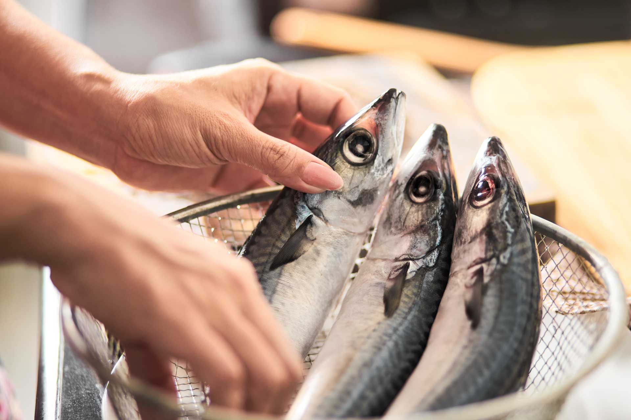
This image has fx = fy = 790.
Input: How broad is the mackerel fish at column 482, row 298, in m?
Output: 0.062 m wide.
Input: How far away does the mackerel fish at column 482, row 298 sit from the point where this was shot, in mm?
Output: I'd estimate 514 mm.
